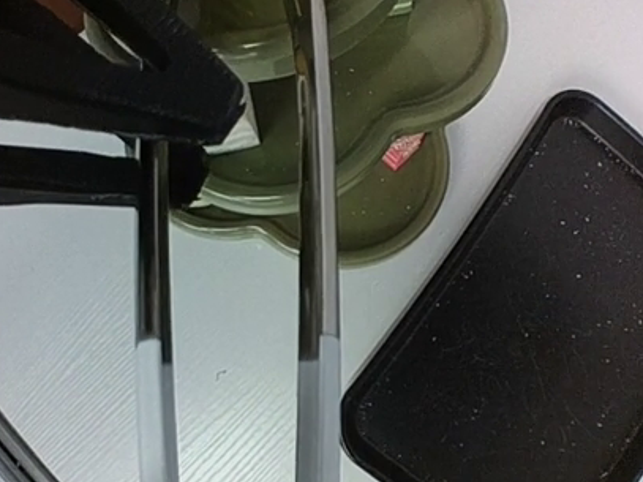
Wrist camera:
measured depth of the spot at pixel (343, 462) = 37.7 centimetres.
the spot at pixel (631, 397) z distance from camera = 38.9 centimetres.
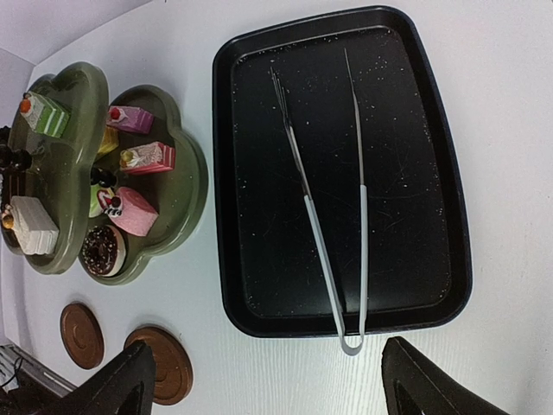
measured depth of the spot at pixel (494, 328) = 22.2 centimetres.
the spot at pixel (352, 122) z distance from camera = 29.3 centimetres.
